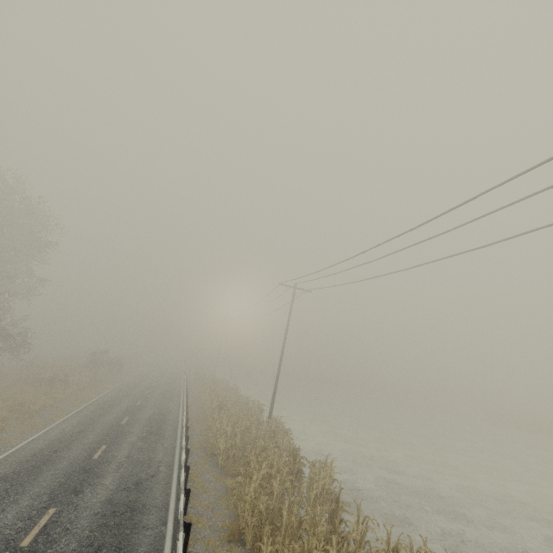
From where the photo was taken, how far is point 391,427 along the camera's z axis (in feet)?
112

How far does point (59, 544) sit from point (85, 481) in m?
3.62

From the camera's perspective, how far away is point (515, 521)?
13.7 meters

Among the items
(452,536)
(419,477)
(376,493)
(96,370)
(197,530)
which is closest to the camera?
(197,530)

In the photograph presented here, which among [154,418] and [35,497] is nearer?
[35,497]

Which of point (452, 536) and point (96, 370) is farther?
point (96, 370)

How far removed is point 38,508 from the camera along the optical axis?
28.6 feet

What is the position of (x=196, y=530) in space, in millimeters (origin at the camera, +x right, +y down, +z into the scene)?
(-2656, 8427, 9188)

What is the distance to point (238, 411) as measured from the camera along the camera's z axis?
73.8 ft

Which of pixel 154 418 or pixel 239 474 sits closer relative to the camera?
pixel 239 474

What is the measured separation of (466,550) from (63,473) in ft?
52.6

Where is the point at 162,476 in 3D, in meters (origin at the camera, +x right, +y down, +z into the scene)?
(-4.95, 8.72, 12.05)

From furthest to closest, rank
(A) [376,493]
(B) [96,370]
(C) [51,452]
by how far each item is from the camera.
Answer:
(B) [96,370]
(A) [376,493]
(C) [51,452]

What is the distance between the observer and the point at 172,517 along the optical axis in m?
9.43

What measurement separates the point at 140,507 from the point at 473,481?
21133 mm

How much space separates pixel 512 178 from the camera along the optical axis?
6359 mm
